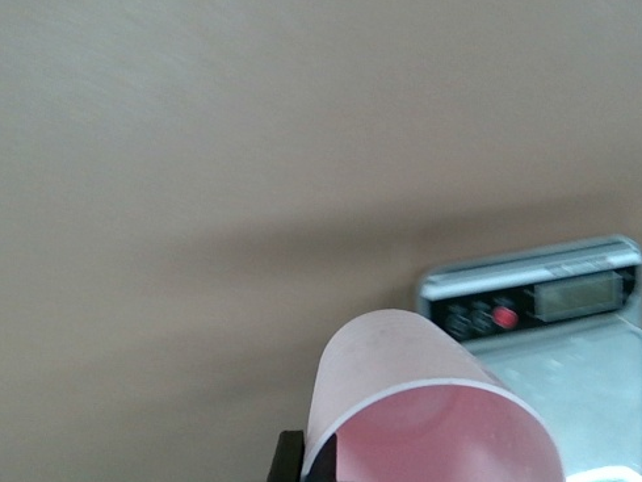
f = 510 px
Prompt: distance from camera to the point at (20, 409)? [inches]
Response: The point at (20, 409) sits about 11.8in away.

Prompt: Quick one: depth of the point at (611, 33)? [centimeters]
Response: It's 30.0cm away.

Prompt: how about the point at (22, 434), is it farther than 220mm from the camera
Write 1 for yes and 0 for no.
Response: 1

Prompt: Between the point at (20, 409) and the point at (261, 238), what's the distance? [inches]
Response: Straight line: 6.9in.

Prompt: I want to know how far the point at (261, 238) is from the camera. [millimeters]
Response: It's about 299mm away.

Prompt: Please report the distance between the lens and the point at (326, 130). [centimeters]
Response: Around 29.1cm.

